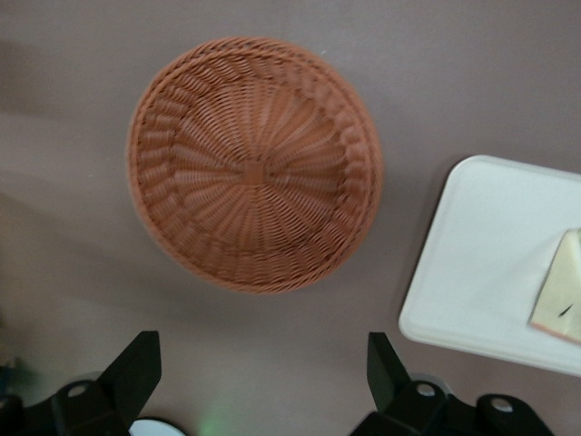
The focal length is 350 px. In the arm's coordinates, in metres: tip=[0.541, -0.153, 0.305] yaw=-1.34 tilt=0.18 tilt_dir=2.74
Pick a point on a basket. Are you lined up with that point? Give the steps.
Basket: pixel (254, 163)
Spot straight below the gripper: (306, 193)
Offset right in the picture ≈ -0.065 m
Offset up in the picture ≈ 0.036 m
Picture right, in the arm's axes = (cos(yaw), sin(yaw)) = (cos(-1.34), sin(-1.34)) = (0.229, -0.973)
Picture up, in the arm's axes = (-sin(yaw), cos(yaw)) = (0.973, 0.229)
Move = offset right * picture right + offset up * picture up = -0.065 * (0.229, -0.973) + 0.036 * (0.973, 0.229) = (0.020, 0.071) m
New position = tip + move = (0.541, -0.153) + (0.020, 0.071) = (0.561, -0.082) m
Distance to move = sqrt(0.020^2 + 0.071^2) = 0.074 m
Lined up (within 0.02 m)? 0.074 >= 0.02, so no
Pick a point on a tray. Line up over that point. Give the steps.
Tray: pixel (490, 263)
Spot straight below the gripper: (306, 193)
Offset right in the picture ≈ 0.241 m
Offset up in the picture ≈ -0.095 m
Picture right, in the arm's axes = (cos(yaw), sin(yaw)) = (cos(-1.34), sin(-1.34)) = (0.229, -0.973)
Picture up, in the arm's axes = (-sin(yaw), cos(yaw)) = (0.973, 0.229)
Move = offset right * picture right + offset up * picture up = 0.241 * (0.229, -0.973) + (-0.095) * (0.973, 0.229) = (-0.037, -0.256) m
New position = tip + move = (0.541, -0.153) + (-0.037, -0.256) = (0.504, -0.409) m
Distance to move = sqrt((-0.037)^2 + (-0.256)^2) = 0.259 m
Already lined up (within 0.02 m)? 0.259 >= 0.02, so no
